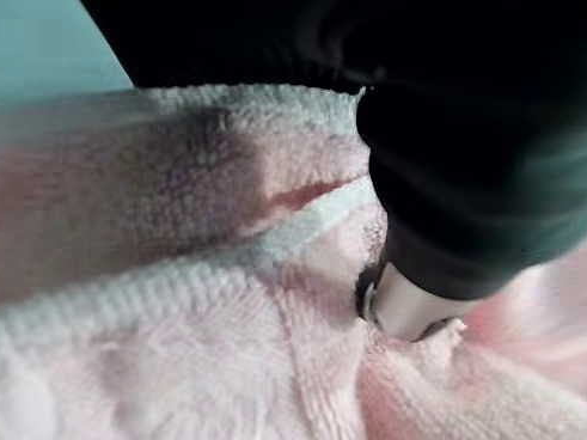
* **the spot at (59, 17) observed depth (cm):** 14.8
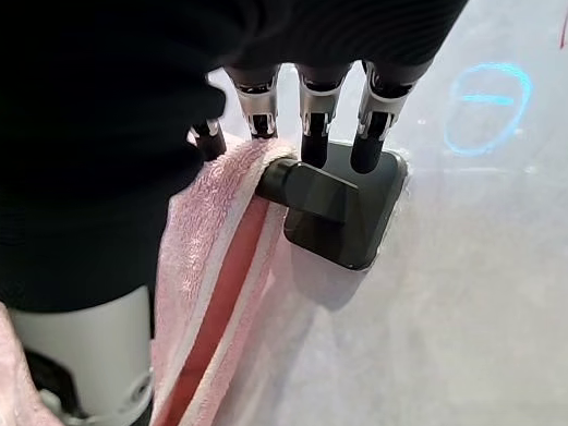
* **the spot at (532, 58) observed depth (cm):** 17.0
